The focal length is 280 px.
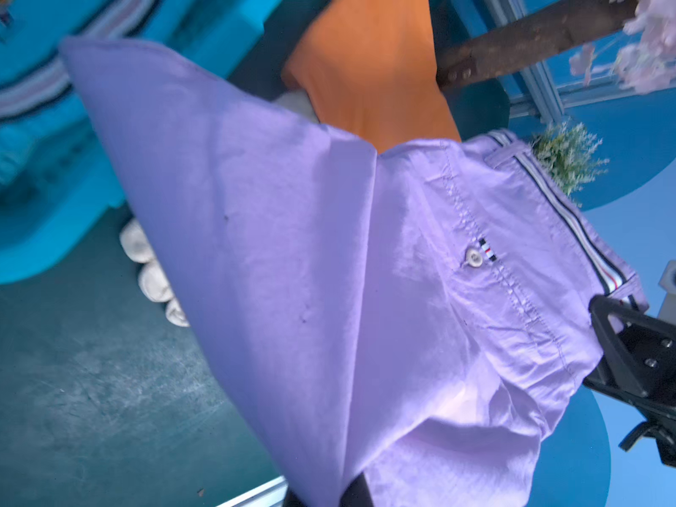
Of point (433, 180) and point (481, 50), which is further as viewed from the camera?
point (481, 50)

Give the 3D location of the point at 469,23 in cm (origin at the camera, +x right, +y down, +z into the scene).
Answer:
(22.9, -37.8, 50.1)

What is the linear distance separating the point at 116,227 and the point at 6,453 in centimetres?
18.0

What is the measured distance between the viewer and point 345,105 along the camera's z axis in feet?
1.054

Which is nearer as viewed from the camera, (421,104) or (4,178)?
(4,178)

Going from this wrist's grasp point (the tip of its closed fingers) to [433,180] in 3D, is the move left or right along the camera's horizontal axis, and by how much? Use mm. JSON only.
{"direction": "right", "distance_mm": 91}

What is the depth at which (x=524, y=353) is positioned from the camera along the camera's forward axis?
249 mm

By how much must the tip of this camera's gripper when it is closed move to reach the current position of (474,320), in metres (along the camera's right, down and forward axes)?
(0.124, 0.006, 0.164)

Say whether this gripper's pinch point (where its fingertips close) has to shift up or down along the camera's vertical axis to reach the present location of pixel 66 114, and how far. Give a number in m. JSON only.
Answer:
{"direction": "up", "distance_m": 0.119}

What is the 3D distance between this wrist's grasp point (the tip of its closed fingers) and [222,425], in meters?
0.299

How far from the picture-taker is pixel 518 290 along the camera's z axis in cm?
26.1

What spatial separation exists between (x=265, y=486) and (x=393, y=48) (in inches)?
22.04

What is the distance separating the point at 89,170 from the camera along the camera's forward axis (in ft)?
0.433

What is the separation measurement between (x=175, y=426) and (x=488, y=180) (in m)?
0.395

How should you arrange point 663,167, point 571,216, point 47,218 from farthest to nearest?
point 663,167, point 571,216, point 47,218

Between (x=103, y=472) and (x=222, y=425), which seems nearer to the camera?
(x=103, y=472)

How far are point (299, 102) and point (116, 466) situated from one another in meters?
0.374

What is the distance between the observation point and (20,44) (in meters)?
0.140

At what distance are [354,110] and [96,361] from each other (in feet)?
1.116

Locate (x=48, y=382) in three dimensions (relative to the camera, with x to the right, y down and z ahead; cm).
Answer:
(-22.9, 9.5, 22.0)

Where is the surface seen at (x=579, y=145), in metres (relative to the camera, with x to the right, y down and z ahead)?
(0.396, -0.165, 0.469)

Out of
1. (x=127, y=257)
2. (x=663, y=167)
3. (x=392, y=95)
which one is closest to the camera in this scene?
(x=127, y=257)

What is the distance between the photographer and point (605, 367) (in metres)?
0.266

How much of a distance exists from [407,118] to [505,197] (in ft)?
0.576

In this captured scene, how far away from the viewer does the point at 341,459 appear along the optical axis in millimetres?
74

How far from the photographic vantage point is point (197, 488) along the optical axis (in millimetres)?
319

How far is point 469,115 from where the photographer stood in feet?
1.884
